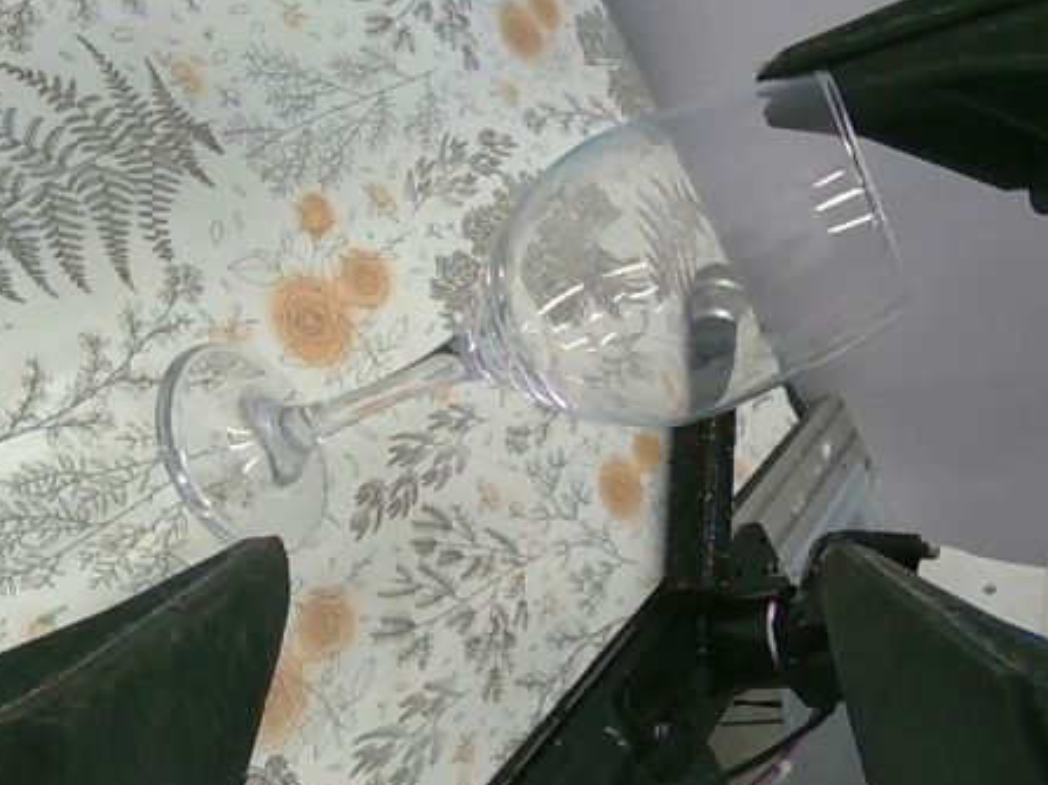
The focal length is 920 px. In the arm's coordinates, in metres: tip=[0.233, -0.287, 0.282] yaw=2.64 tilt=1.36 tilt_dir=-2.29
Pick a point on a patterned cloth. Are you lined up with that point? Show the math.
Patterned cloth: at (153, 118)
Going straight down, the gripper lands at: (25, 700)
Error right in the image ≈ -0.004 m
Error up in the image ≈ 0.245 m
Image right, in the arm's axes = (cos(yaw), sin(yaw)) = (cos(2.64), sin(2.64)) = (-0.877, 0.481)
Image up, in the arm's axes = (-sin(yaw), cos(yaw)) = (-0.481, -0.877)
Move = error right · image right + error up · image up = -0.004 · (-0.877, 0.481) + 0.245 · (-0.481, -0.877) = (-0.114, -0.217) m
Goal = tip + move = (0.233, -0.287) + (-0.114, -0.217) = (0.119, -0.504) m
Length of the move = √((-0.114)² + (-0.217)²) = 0.245 m
Lined up (within 0.02 m)? 0.245 ≥ 0.02, so no
